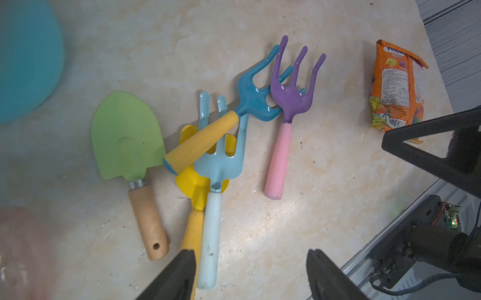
Vertically, in the tool's frame, how far is it from the tool tip's line to the orange snack packet? Give it in cm. Reply in plain English. 4.1 centimetres up in the wrist view.
Figure out whether the orange snack packet lies left or right of the hand. Reply in plain English. I'd say right.
Find the distance between the orange snack packet and the camera. Give it in cm. Reply in plain English. Roughly 28.5 centimetres.
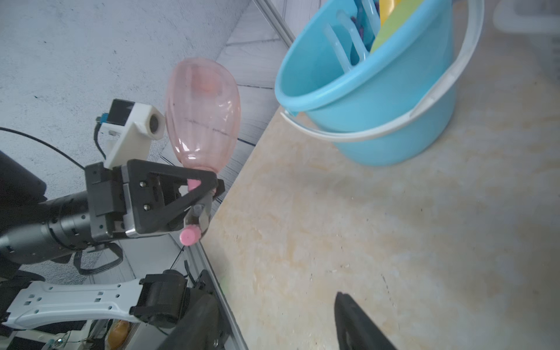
Vertically, in the tool's frame, how far is it from the tool tip's line to the pink translucent spray bottle? Give it in cm. Reply in plain English. 9.5 centimetres up in the wrist view.
Figure out whether the light-blue bucket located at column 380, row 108 lies left or right of the hand. Reply in plain English. I'd say right.
Find the distance between the light-blue bucket and the camera. Give it in cm. Reply in plain English. Roughly 19.9 centimetres.
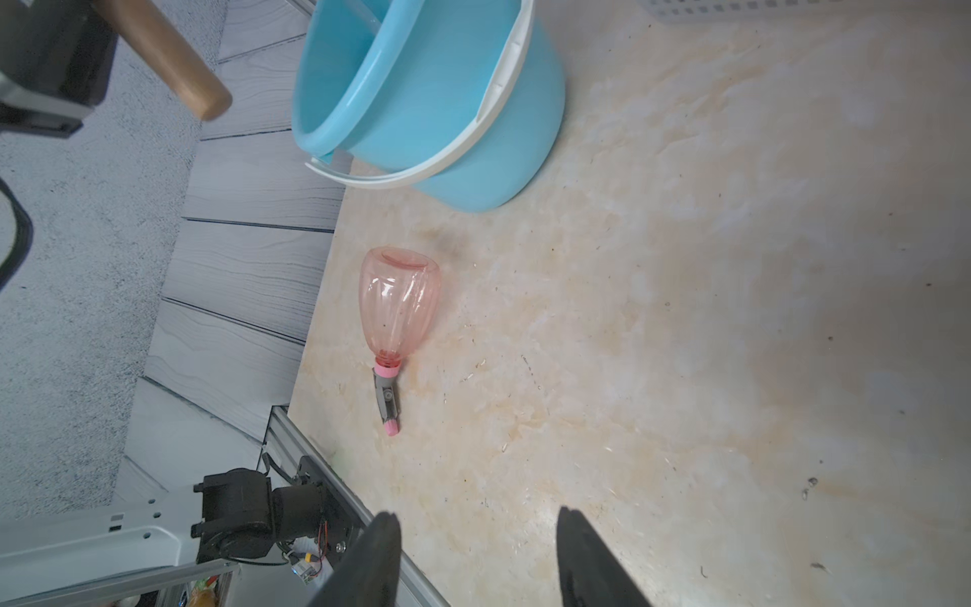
Vertically, in the tool's frame, how far is it from the tool tip's line to the light-blue bucket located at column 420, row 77? Give it in cm. Reply in plain English. 12.1 centimetres up in the wrist view.
Figure out whether the pink translucent spray bottle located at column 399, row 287 lies left or right of the hand. Reply in plain English. I'd say left.
Find the distance between the light-blue bucket and the camera. Give it in cm. Reply in plain English. Roughly 21.2 centimetres.
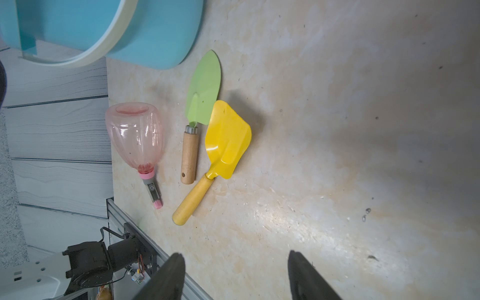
Vertically, in the tool's frame, how far is it from the tool tip's line to the pink translucent spray bottle? Give it in cm. Reply in plain English. 2.1 centimetres up in the wrist view.
Figure out whether the light-blue bucket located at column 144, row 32 lies left or right of the hand. Reply in plain English. I'd say left.
Find the distance between the pink translucent spray bottle and the camera. Give it in cm. Reply in plain English. Roughly 26.9 centimetres.
